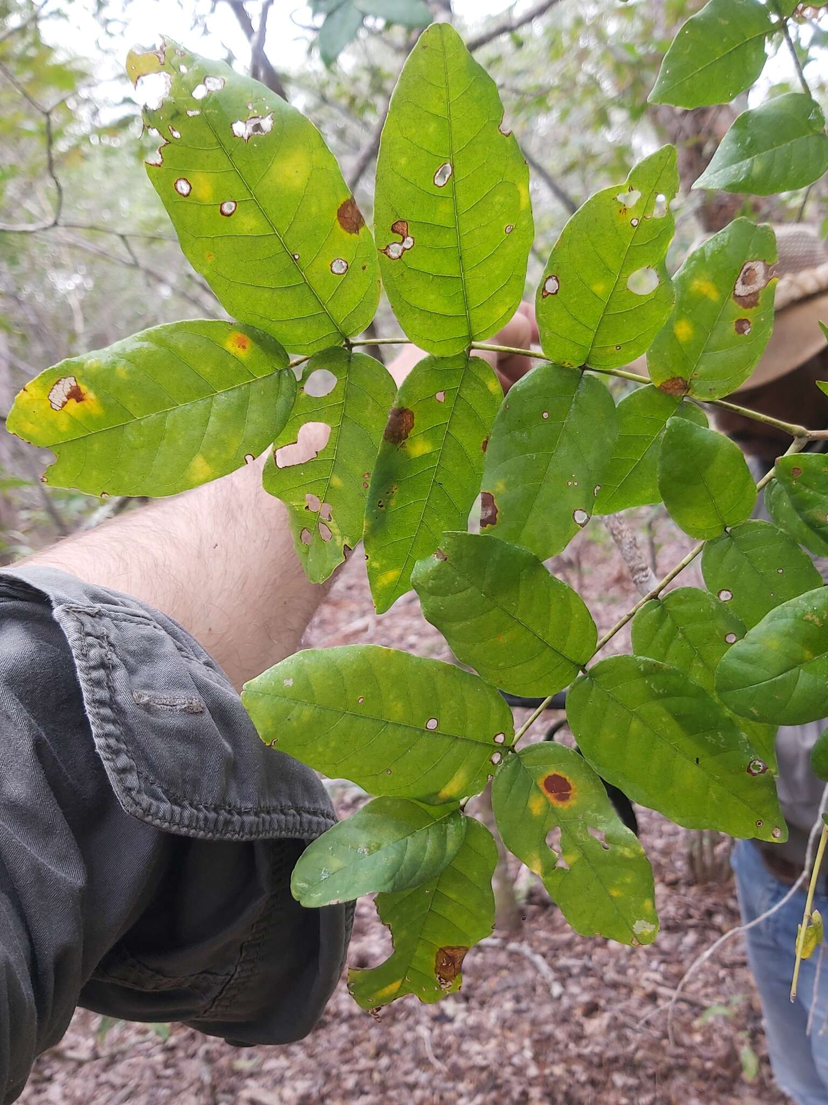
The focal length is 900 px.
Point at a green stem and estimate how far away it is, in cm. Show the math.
Position in the image: (654, 591)
Edge pixels: (512, 746), (806, 436)
Apparent size = √((806 − 512)² + (746 − 436)²) = 427 px
Actual size ≈ 14.3 cm
Depth = focal length × actual size ÷ apparent size = 900 × 14.3 ÷ 427 = 30.1 cm
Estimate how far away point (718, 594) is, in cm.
30.2
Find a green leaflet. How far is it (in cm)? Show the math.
Position in the image: (450, 199)
Edge pixels: (441, 24), (457, 352)
Apparent size = √((457 − 441)² + (352 − 24)²) = 328 px
Actual size ≈ 9.6 cm
Depth = focal length × actual size ÷ apparent size = 900 × 9.6 ÷ 328 = 26.3 cm
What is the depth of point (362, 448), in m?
0.303
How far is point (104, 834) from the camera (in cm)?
36.1
